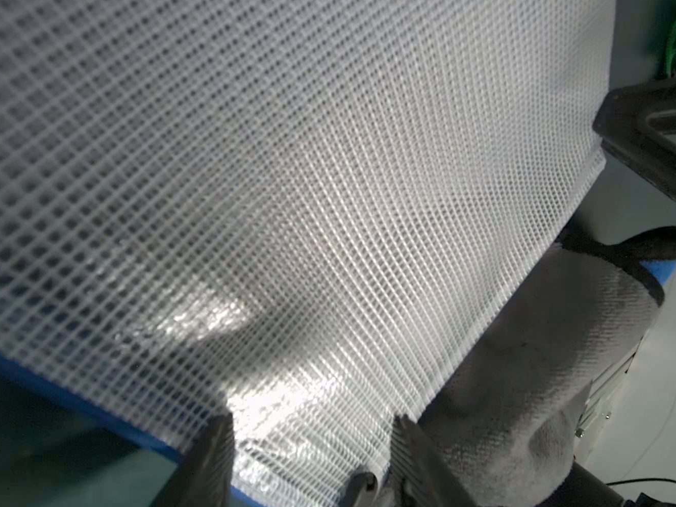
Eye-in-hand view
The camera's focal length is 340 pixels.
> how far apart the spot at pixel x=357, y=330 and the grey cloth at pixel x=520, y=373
3.6 inches
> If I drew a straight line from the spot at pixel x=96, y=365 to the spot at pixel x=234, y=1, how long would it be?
3.0 inches
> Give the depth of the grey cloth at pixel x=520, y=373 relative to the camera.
6.4 inches
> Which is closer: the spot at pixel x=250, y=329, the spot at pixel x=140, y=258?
the spot at pixel x=140, y=258
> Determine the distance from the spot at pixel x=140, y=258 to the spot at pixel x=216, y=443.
1.8 inches
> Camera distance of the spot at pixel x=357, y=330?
4.7 inches
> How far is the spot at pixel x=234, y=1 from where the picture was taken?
2.5 inches
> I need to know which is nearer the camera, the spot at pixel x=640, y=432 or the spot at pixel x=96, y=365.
the spot at pixel x=96, y=365
